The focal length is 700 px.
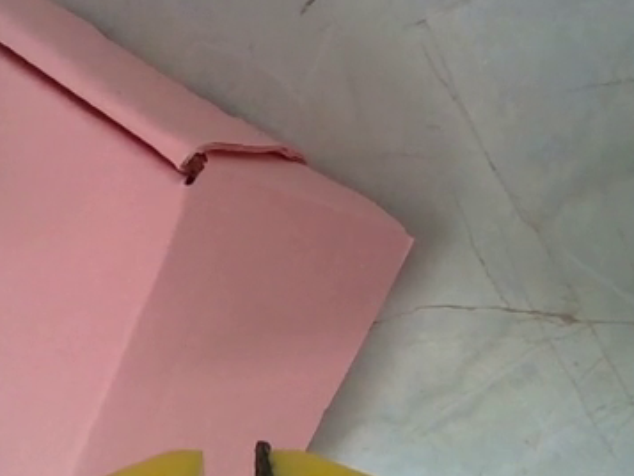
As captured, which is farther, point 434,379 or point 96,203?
point 434,379

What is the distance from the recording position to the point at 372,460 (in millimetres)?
143

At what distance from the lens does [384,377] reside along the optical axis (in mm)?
140

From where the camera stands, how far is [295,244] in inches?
4.60

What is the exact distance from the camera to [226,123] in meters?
0.128

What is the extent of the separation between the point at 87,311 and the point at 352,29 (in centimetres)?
7.3

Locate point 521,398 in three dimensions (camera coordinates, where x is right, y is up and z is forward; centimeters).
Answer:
(3.5, -2.8, 12.9)

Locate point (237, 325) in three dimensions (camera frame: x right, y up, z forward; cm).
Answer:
(-1.4, -1.5, 11.9)

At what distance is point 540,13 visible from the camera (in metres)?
0.122

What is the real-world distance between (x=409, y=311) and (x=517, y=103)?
0.139 ft

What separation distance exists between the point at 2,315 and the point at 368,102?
81 millimetres

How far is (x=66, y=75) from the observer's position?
0.114 m

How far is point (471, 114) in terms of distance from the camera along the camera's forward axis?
0.128 meters

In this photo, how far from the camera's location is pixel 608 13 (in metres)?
0.117

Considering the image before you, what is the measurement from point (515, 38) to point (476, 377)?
6.0cm

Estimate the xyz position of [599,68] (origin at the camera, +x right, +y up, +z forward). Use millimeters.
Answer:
(45, 28, 119)

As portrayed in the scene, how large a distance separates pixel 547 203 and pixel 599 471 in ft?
0.150

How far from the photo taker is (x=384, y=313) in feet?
0.456

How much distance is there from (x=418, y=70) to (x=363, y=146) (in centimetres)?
1.7

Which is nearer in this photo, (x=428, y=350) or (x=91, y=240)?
(x=91, y=240)
